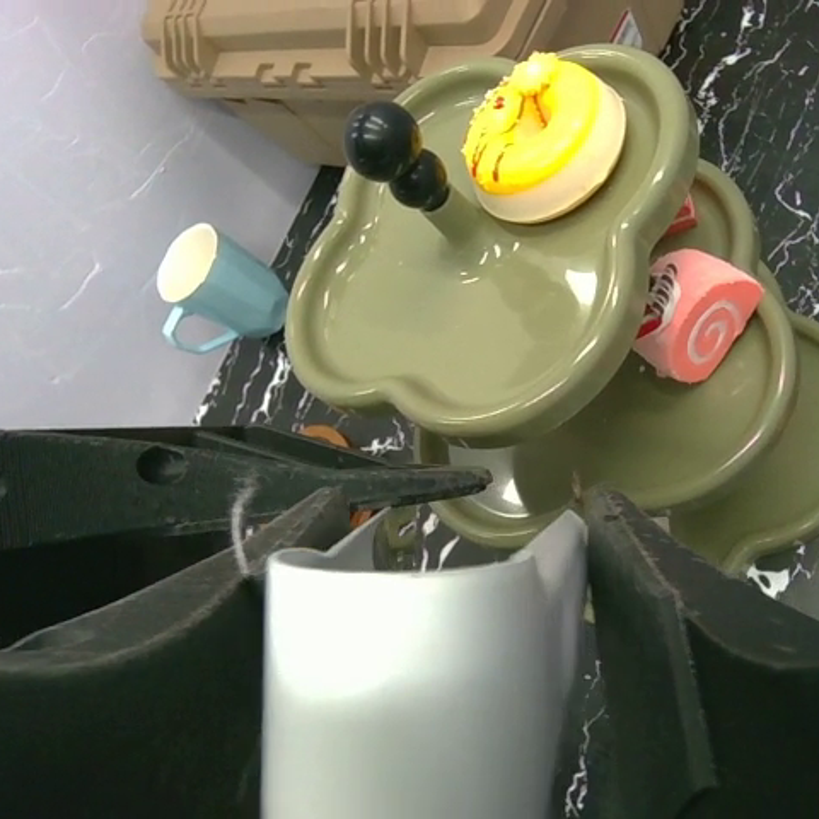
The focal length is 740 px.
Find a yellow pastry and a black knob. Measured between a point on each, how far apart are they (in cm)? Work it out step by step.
Yellow pastry: at (546, 123), depth ≈ 29.0 cm
Black knob: at (386, 154), depth ≈ 26.8 cm
Gap across the image ≈ 6.3 cm
Depth gap = 29.0 − 26.8 = 2.2 cm
Total distance = √(gap across the image² + depth gap²) = √(6.3² + 2.2²) = 6.7 cm
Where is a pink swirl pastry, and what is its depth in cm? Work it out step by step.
Pixel: (703, 290)
Edge pixels: (656, 369), (720, 259)
Size in the image = √((720 − 656)² + (369 − 259)²) = 127 px
Physical size ≈ 5.8 cm
Depth = focal length × physical size ÷ size in the image = 740 × 5.8 ÷ 127 = 33.8 cm
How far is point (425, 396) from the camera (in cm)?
29.5
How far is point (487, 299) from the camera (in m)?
0.310
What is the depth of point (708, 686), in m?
0.058
